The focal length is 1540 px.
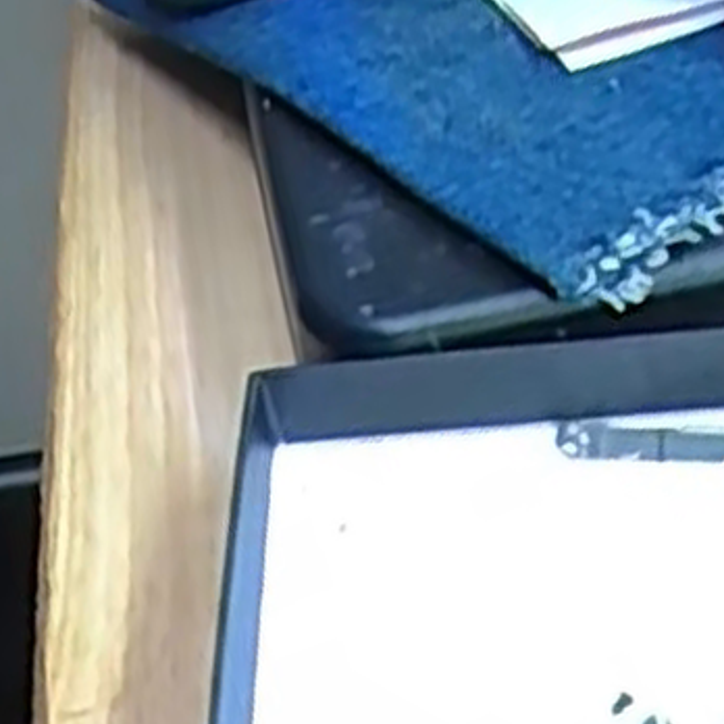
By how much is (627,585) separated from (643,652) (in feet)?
0.037

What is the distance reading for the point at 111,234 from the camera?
27.7 cm

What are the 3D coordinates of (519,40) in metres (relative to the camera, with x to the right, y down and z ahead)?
(0.027, -0.056, 0.265)

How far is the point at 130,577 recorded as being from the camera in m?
0.221

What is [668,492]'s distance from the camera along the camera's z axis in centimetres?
22.0

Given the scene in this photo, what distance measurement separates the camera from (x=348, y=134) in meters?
0.245

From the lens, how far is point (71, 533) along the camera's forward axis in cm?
22.8

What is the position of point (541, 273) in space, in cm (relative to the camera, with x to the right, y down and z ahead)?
(2.6, -1.3, 21.8)

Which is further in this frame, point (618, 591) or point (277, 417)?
point (277, 417)

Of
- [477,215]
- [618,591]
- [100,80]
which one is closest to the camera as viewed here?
[618,591]

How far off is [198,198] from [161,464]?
7.0 centimetres

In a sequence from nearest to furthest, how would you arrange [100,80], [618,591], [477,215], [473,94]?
[618,591] < [477,215] < [473,94] < [100,80]

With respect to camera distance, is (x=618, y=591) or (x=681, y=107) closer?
(x=618, y=591)

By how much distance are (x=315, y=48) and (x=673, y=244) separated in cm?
8.0

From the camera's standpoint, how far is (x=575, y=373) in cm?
22.1

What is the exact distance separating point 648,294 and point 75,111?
144 millimetres

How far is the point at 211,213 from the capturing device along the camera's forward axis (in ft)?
0.938

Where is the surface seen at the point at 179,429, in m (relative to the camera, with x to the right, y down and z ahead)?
(-0.028, 0.010, 0.241)

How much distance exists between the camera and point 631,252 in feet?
0.714

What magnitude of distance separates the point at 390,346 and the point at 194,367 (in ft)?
0.142

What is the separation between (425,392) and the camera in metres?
0.225

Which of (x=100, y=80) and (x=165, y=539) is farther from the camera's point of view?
(x=100, y=80)

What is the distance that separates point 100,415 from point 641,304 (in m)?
0.087
